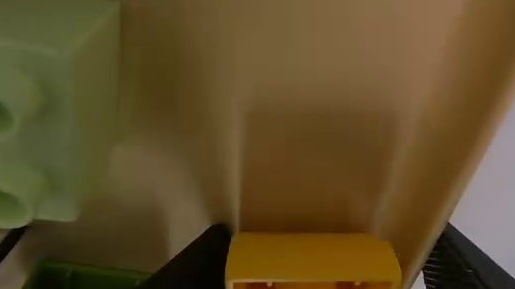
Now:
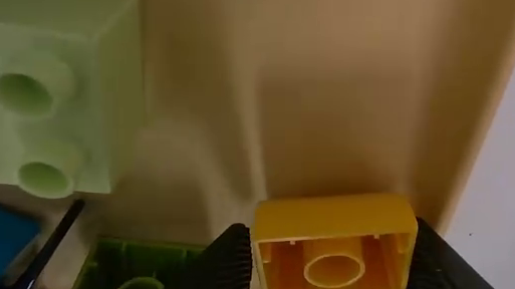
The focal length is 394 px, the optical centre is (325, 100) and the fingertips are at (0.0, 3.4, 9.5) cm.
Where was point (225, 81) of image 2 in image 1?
[208, 107]
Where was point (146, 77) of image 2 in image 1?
[121, 95]
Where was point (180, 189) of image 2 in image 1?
[144, 214]
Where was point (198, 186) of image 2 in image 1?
[165, 212]
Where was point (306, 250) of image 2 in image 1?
out of view
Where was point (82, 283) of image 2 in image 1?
out of view
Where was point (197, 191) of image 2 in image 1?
[163, 217]
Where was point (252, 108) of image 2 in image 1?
[234, 138]
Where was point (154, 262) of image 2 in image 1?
out of view
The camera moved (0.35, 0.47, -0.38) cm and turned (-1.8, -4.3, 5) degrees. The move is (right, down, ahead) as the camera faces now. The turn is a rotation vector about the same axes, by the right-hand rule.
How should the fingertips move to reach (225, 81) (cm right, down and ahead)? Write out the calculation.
Match in image 1: (208, 107)
Lens distortion: small
Without the rotation = (208, 107) rotated by (1.8, 4.3, -5) degrees = (240, 103)
Shift in y = 103 - 81 = 22 px
Pixels from centre = 103 - 100 = 3 px
Depth = (focal length * move down - pixels from centre * move ahead) / shift = (394 * 0.47 - 3 * (-0.38)) / 22 = (185.18 - (-1.14)) / 22 = 186.32 / 22 = 8.5 cm
Right of the camera = (x - centre x) * depth / focal length = (225 - 325) * 8.5 / 394 = -2.2 cm
Down from the camera = (y - centre y) * depth / focal length = (81 - 100) * 8.5 / 394 = -0.4 cm
Offset = (right, down, depth) - fingertips = (-2.2, -0.4, 8.5) - (0.0, 3.4, 9.5) = (-2.2, -3.8, -1.0) cm
Between the fingers? no
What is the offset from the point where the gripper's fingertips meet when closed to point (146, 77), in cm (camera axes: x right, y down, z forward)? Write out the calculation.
Match in image 1: (121, 95)
Lens distortion: small
Without the rotation = (121, 95) rotated by (1.8, 4.3, -5) degrees = (157, 99)
Shift in y = 99 - 77 = 22 px
Pixels from centre = 99 - 100 = -1 px
Depth = (focal length * move down - pixels from centre * move ahead) / shift = (394 * 0.47 - (-1) * (-0.38)) / 22 = (185.18 - 0.38) / 22 = 184.8 / 22 = 8.4 cm
Right of the camera = (x - centre x) * depth / focal length = (146 - 325) * 8.4 / 394 = -3.8 cm
Down from the camera = (y - centre y) * depth / focal length = (77 - 100) * 8.4 / 394 = -0.5 cm
Offset = (right, down, depth) - fingertips = (-3.8, -0.5, 8.4) - (0.0, 3.4, 9.5) = (-3.8, -3.9, -1.1) cm
Between the fingers? no
